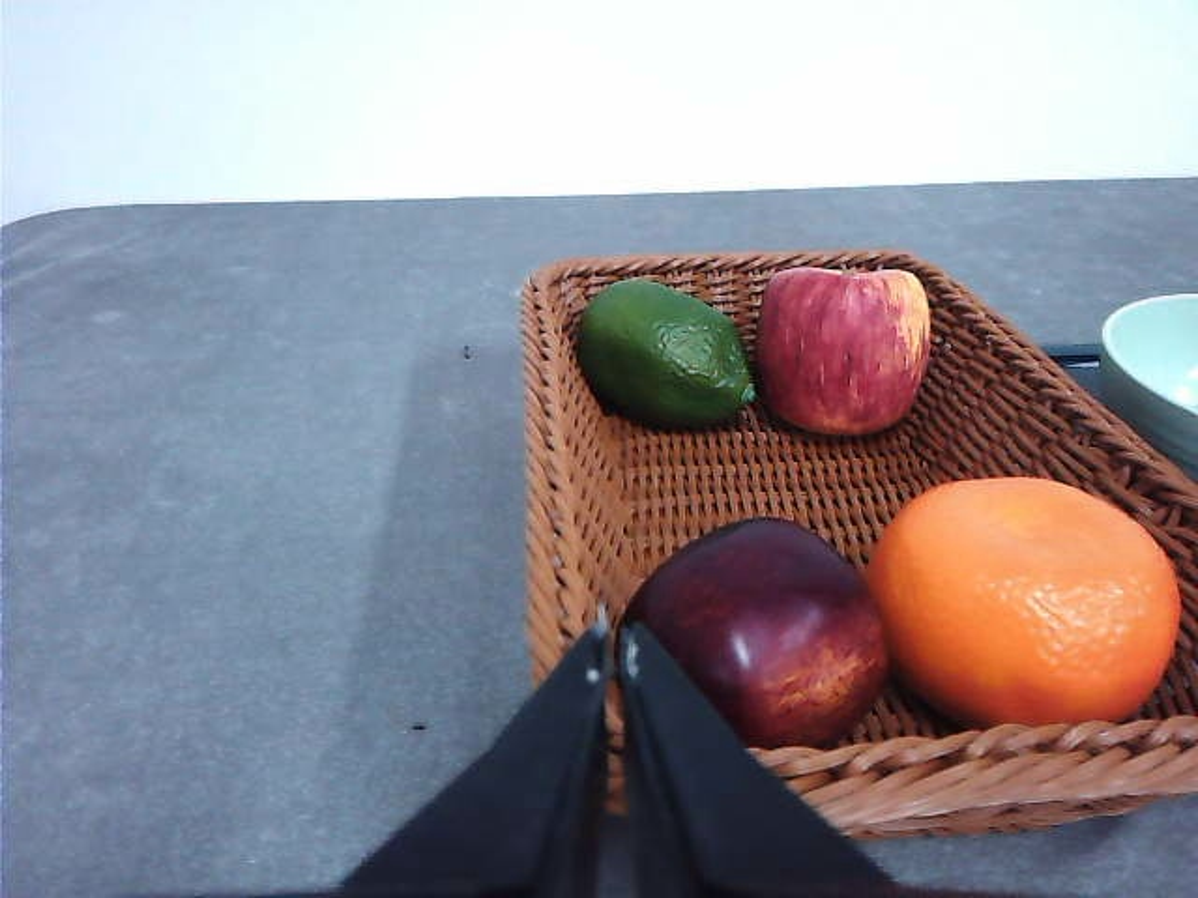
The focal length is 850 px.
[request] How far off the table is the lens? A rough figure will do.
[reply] roughly 209 millimetres
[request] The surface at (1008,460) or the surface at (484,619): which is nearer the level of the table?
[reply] the surface at (484,619)
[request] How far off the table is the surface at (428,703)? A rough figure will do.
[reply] roughly 0 millimetres
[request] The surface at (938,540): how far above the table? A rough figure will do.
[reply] roughly 66 millimetres
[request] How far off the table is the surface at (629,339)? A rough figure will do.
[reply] roughly 55 millimetres
